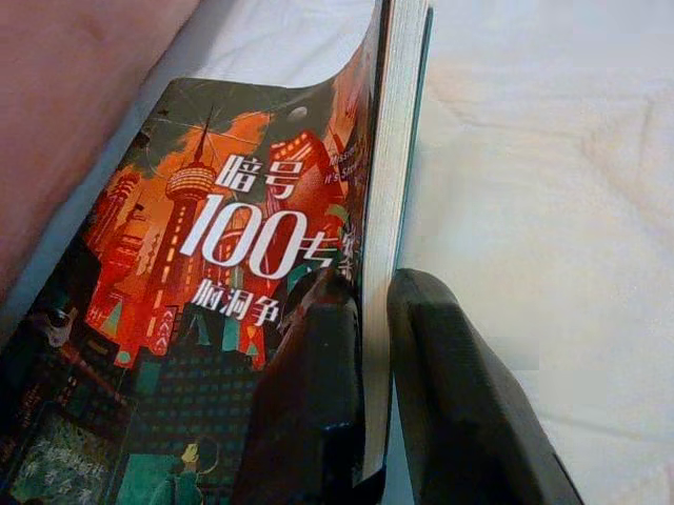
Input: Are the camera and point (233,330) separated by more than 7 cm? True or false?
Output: true
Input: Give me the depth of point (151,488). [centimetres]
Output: around 11.3 cm
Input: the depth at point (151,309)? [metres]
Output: around 0.142 m
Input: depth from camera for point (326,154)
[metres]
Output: around 0.153 m
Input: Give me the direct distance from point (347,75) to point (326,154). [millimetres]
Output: around 38 mm
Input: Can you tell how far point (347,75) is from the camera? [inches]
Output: around 6.6 in
